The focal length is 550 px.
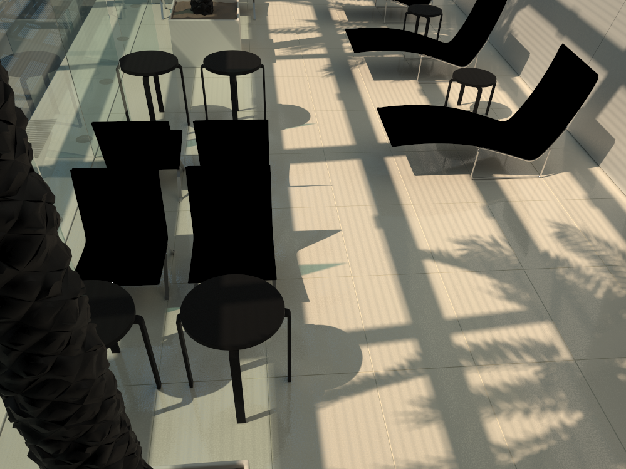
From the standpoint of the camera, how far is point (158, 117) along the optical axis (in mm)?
7446

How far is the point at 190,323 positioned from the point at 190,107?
492 centimetres

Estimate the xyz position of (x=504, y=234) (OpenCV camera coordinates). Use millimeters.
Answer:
(1944, 8, 5631)

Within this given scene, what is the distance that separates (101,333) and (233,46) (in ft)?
20.7

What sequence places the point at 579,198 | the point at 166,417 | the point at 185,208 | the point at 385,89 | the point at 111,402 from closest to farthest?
the point at 111,402, the point at 166,417, the point at 185,208, the point at 579,198, the point at 385,89

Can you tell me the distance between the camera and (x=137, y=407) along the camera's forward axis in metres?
3.78

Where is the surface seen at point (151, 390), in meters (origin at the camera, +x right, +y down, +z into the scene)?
(-1.20, 1.14, 3.91)

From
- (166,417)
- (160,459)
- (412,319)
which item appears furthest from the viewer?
(412,319)

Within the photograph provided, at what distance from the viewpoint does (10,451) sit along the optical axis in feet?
11.3

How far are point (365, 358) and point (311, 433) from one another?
83 cm

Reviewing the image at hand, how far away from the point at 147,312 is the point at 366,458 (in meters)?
2.23

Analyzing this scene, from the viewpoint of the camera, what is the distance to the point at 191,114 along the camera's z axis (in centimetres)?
754

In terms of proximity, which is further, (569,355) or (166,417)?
(569,355)

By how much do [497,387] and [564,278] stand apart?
159 centimetres

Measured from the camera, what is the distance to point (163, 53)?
277 inches

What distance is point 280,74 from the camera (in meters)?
8.68

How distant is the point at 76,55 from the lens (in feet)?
19.5

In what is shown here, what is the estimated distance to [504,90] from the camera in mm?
8507

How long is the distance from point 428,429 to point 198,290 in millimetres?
1878

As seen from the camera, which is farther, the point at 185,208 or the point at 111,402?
the point at 185,208

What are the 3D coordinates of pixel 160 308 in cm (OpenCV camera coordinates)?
(-129, 62, 461)

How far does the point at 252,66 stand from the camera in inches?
268

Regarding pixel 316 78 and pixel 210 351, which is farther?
pixel 316 78
